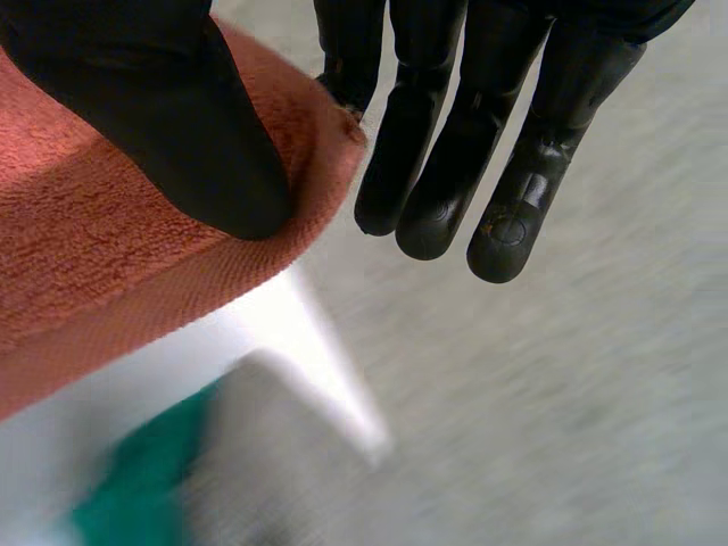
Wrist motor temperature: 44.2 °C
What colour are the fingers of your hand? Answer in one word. Black
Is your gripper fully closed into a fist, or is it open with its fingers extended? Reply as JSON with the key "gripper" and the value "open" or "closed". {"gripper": "open"}
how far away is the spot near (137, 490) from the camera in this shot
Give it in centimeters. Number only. 24.9
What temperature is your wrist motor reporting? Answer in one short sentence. My wrist motor is reporting 44.2 °C.
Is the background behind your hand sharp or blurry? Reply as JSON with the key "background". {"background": "blurry"}
